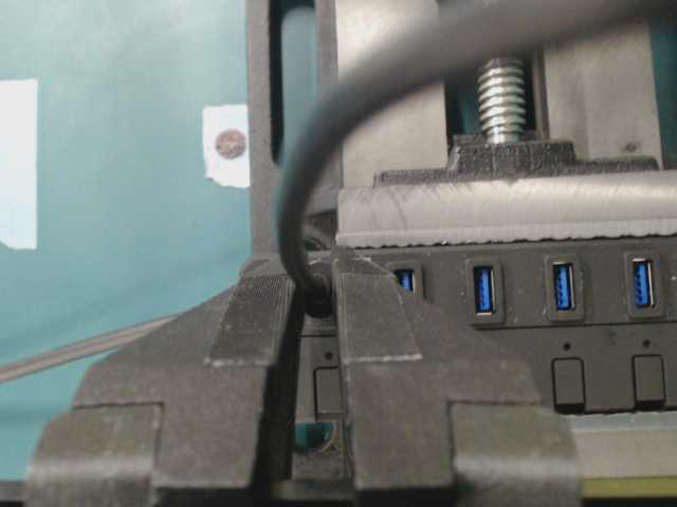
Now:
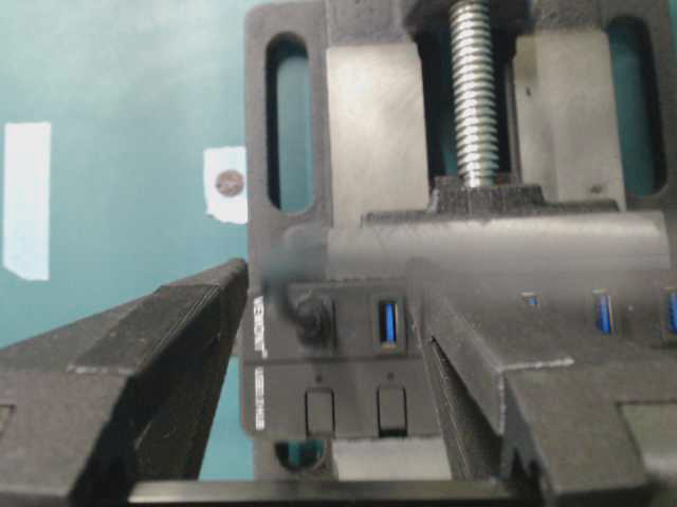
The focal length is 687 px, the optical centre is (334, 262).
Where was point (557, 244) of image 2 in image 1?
[591, 206]
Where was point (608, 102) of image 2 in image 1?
[645, 52]
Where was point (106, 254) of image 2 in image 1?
[99, 220]
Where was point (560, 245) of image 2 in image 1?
[594, 207]
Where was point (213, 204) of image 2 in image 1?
[212, 166]
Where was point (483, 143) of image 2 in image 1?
[509, 95]
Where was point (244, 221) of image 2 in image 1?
[247, 184]
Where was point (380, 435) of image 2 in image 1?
hidden
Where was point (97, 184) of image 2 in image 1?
[89, 145]
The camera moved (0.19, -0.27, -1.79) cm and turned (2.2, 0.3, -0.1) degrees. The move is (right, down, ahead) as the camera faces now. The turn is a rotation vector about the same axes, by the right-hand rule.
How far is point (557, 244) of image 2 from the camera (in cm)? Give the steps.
In image 1: (591, 206)
Lens distortion: small
Corrected for the turn = (591, 206) rotated by (-2.2, -0.3, 0.1) degrees = (586, 233)
Shift in x = 586 - 557 = 29 px
Pixels from centre = 586 - 334 = 252 px
Depth = (focal length * move right - pixels from centre * move ahead) / shift = (687 * 0.19 - 252 * (-1.79)) / 29 = (130.53 - (-451.08)) / 29 = 581.61 / 29 = 20.1 cm
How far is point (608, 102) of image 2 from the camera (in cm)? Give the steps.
In image 1: (645, 52)
Lens distortion: small
Corrected for the turn = (645, 52) rotated by (-2.2, -0.3, 0.1) degrees = (638, 82)
Shift in x = 638 - 608 = 30 px
Pixels from centre = 638 - 334 = 304 px
Depth = (focal length * move right - pixels from centre * move ahead) / shift = (687 * 0.19 - 304 * (-1.79)) / 30 = (130.53 - (-544.16)) / 30 = 674.69 / 30 = 22.5 cm
